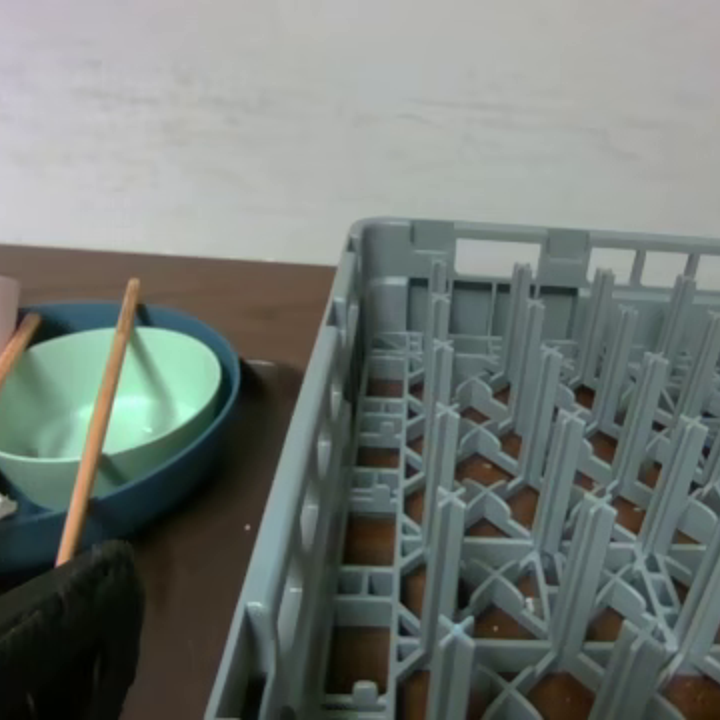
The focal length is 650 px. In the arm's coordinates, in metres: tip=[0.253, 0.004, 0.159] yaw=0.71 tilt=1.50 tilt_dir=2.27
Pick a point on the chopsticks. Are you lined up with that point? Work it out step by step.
Chopsticks: at (95, 433)
Where the gripper would land, going straight down: below the picture
Error right in the picture ~ -0.152 m
Error up in the picture ~ 0.168 m
Picture right, in the arm's axes = (cos(yaw), sin(yaw)) = (cos(0.71), sin(0.71)) = (0.758, 0.652)
Picture up, in the arm's axes = (-sin(yaw), cos(yaw)) = (-0.652, 0.758)
Move = error right * picture right + error up * picture up = -0.152 * (0.758, 0.652) + 0.168 * (-0.652, 0.758) = (-0.225, 0.028) m
Target = tip + move = (0.253, 0.004) + (-0.225, 0.028) = (0.028, 0.032) m
Distance to move = sqrt((-0.225)**2 + 0.028**2) = 0.227 m
Lined up (within 0.02 m)? 0.227 >= 0.02, so no
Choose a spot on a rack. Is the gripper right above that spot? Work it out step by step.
Rack: at (617, 461)
Where the gripper would land, going straight down: below the picture
Error right in the picture ~ 0.100 m
Error up in the picture ~ 0.222 m
Picture right, in the arm's axes = (cos(yaw), sin(yaw)) = (cos(0.71), sin(0.71)) = (0.758, 0.652)
Picture up, in the arm's axes = (-sin(yaw), cos(yaw)) = (-0.652, 0.758)
Move = error right * picture right + error up * picture up = 0.100 * (0.758, 0.652) + 0.222 * (-0.652, 0.758) = (-0.069, 0.233) m
Target = tip + move = (0.253, 0.004) + (-0.069, 0.233) = (0.184, 0.237) m
Distance to move = sqrt((-0.069)**2 + 0.233**2) = 0.243 m
Lined up (within 0.02 m)? 0.243 >= 0.02, so no
